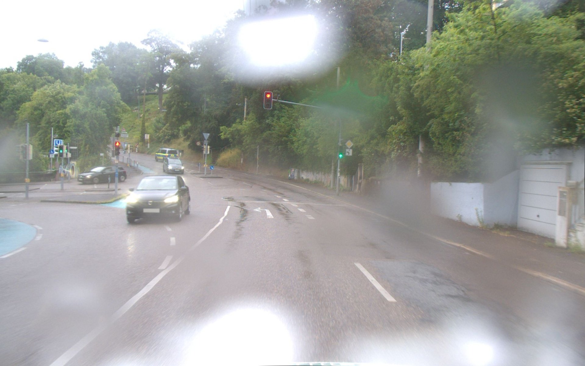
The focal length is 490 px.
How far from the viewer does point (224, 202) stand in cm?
2689

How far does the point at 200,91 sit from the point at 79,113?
72.6ft

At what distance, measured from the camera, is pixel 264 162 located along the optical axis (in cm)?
6090

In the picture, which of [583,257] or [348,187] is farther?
[348,187]

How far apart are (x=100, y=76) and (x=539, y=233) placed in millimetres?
54140

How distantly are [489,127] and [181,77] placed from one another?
6300 centimetres

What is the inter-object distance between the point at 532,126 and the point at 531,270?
18.6 feet

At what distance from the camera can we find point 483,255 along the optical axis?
470 inches

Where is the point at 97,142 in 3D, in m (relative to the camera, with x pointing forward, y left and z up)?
(55.69, 22.67, 4.02)

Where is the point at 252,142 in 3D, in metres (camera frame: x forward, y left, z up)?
(59.29, 5.42, 4.25)

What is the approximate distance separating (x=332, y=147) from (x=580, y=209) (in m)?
25.5

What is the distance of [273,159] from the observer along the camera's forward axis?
5803 centimetres

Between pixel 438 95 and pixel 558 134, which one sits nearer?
pixel 558 134

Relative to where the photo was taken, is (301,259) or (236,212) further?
(236,212)

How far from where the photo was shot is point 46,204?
27310 mm

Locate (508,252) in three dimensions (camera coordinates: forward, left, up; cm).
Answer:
(1198, -513, -167)

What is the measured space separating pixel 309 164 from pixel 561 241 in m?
35.4

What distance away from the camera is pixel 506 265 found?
35.2 ft

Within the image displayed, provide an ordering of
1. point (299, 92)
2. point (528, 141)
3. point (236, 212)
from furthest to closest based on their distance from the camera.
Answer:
point (299, 92) → point (236, 212) → point (528, 141)

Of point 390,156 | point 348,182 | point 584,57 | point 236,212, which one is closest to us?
point 584,57

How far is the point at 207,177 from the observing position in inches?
2125

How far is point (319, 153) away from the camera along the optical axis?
43856mm

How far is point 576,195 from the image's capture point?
533 inches
